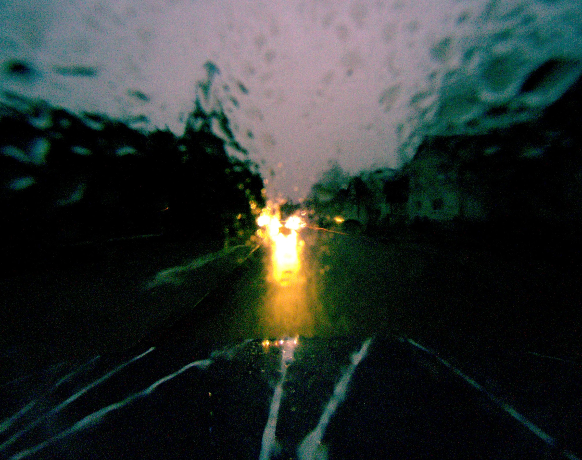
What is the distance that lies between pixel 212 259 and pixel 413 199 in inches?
1026

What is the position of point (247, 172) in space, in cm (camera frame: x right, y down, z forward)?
(-416, -545, 2166)

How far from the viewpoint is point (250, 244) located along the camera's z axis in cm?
1423

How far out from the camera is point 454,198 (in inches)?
815

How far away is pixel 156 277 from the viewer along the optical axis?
21.2 feet

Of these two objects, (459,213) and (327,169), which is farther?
(327,169)

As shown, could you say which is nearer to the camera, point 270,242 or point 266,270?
point 266,270

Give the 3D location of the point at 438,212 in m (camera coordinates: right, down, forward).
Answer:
(14.83, -1.74, 23.30)

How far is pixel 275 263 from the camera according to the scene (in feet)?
28.6

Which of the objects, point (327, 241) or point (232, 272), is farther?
point (327, 241)

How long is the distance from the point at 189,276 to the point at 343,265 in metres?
5.09

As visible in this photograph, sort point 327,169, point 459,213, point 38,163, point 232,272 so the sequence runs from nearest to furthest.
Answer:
1. point 232,272
2. point 38,163
3. point 459,213
4. point 327,169

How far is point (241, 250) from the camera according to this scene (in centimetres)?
1163

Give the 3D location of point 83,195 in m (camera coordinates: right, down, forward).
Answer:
(-8.54, -1.42, 9.53)

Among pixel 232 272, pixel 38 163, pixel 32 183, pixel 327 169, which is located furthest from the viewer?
pixel 327 169

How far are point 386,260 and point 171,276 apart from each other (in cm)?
797

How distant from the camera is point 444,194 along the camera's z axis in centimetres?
2209

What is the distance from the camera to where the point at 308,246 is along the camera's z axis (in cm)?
1437

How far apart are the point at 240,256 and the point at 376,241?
1071 cm

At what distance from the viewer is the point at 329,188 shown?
43.5 meters

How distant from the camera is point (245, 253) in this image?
35.5 ft

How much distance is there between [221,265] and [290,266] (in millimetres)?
2478

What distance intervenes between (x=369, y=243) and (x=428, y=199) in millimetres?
12917
